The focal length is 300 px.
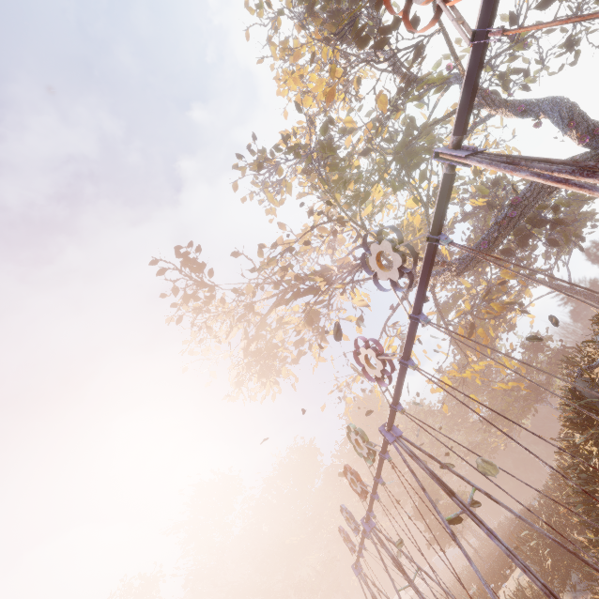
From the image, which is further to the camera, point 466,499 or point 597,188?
point 466,499

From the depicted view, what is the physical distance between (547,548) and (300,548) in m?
49.6

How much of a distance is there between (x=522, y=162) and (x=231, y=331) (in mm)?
21416

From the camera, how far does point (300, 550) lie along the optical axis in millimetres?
55608

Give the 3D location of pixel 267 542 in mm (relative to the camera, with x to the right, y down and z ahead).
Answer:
(-6390, 47960, 59327)

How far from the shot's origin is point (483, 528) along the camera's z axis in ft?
18.0

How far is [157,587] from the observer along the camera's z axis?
172 feet

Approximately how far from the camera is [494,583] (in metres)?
19.6

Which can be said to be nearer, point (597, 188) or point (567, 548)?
point (597, 188)

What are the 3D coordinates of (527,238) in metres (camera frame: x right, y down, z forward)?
(14.87, -4.01, 19.62)

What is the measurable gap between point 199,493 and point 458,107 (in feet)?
257

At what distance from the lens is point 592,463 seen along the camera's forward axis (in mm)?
9950

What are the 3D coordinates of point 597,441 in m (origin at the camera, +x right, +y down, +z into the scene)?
(9.66, 4.61, 9.73)

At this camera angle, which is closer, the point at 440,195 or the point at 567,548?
the point at 440,195

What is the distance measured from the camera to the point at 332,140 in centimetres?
2108

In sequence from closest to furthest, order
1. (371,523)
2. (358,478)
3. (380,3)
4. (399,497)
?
(358,478), (371,523), (380,3), (399,497)

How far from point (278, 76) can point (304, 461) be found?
2848 inches

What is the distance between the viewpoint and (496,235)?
563 inches

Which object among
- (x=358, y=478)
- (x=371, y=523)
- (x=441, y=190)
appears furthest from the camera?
(x=371, y=523)

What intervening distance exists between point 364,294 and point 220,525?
63591 mm

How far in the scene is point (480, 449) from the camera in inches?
1956

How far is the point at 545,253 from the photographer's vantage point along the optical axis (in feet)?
132

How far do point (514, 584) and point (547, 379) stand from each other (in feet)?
100
